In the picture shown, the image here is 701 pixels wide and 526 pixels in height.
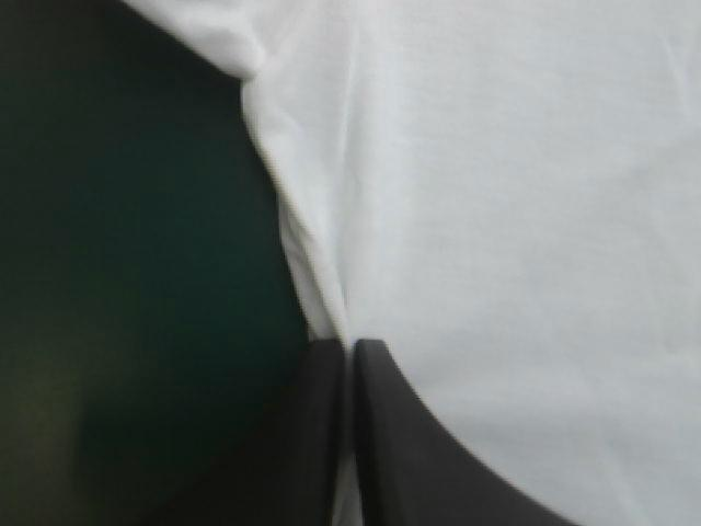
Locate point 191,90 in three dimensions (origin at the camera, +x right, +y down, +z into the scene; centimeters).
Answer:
(-3.5, -3.3, 12.4)

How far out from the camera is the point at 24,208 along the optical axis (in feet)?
0.387

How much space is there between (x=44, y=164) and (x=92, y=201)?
0.013 meters

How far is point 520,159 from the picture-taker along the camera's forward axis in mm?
138

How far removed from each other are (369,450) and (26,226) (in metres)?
0.087

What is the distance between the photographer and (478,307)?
0.427ft

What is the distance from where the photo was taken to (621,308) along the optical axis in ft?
0.452

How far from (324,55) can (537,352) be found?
3.46 inches

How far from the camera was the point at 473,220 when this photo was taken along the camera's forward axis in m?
0.134

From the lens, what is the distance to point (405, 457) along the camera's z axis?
0.073 m

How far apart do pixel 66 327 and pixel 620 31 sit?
0.152 m

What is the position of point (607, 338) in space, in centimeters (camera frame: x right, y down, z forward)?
(6.5, 2.5, 13.6)

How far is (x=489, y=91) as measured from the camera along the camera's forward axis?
0.138 m

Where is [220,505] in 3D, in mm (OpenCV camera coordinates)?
(-14, 30, 61)

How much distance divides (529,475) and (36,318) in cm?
11.7

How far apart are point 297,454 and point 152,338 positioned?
0.188 feet

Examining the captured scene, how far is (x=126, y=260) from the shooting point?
0.391 ft

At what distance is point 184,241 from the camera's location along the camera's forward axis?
0.121m
